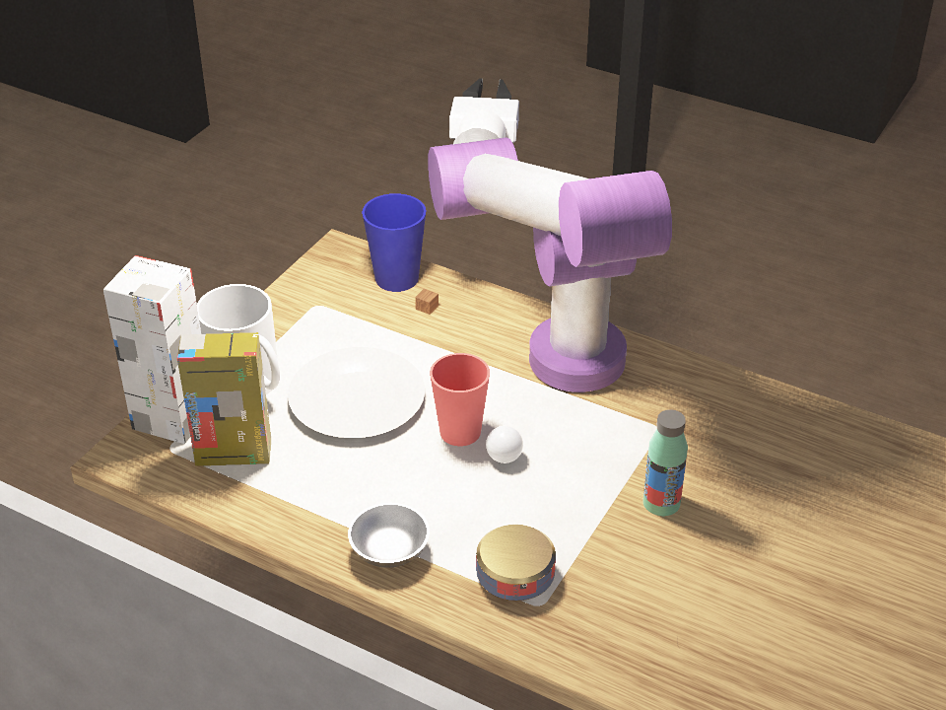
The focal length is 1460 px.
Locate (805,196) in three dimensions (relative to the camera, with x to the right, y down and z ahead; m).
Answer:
(0.782, -0.372, 3.444)

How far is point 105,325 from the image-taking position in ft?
10.10

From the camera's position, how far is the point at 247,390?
1.63 meters

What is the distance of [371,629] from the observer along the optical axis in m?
2.46

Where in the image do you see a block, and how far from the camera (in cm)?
(427,301), 190.8 cm

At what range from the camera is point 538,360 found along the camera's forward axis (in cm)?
180.2

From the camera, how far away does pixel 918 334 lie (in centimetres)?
305.4

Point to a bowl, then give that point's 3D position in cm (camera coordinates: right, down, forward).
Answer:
(388, 534), at (-9.3, 19.9, 161.7)

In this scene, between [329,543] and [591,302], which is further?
[591,302]

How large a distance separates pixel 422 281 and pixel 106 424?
3.629 feet

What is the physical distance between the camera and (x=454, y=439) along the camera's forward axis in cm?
172.3

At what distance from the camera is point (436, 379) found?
1709mm

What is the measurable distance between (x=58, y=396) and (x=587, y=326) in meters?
1.50

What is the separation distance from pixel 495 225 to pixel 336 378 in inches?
62.48

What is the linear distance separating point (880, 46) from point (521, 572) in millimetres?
2337

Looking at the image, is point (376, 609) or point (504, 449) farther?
point (504, 449)

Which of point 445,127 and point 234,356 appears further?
point 445,127

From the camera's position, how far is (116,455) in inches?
67.72

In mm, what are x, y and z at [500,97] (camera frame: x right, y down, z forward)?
(37, -354, 2012)
